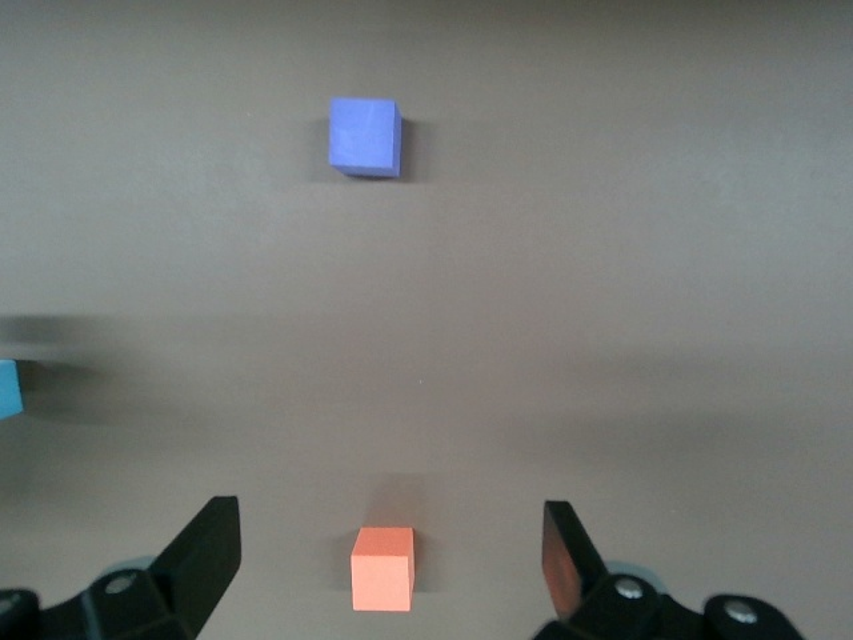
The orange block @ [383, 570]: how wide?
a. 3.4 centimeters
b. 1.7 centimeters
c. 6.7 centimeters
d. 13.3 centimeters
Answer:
c
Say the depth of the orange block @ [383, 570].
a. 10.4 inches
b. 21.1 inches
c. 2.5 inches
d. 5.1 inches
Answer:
b
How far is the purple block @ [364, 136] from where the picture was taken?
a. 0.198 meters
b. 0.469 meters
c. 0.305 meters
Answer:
b
